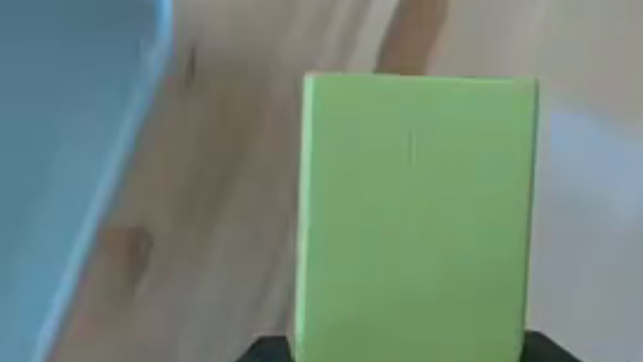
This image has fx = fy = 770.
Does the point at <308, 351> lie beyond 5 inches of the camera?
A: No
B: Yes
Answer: A: No
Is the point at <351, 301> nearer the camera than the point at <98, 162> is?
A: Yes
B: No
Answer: A: Yes
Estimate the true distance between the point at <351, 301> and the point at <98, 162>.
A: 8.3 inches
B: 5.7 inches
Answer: B: 5.7 inches
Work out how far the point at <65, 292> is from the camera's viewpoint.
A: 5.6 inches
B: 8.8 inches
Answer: B: 8.8 inches
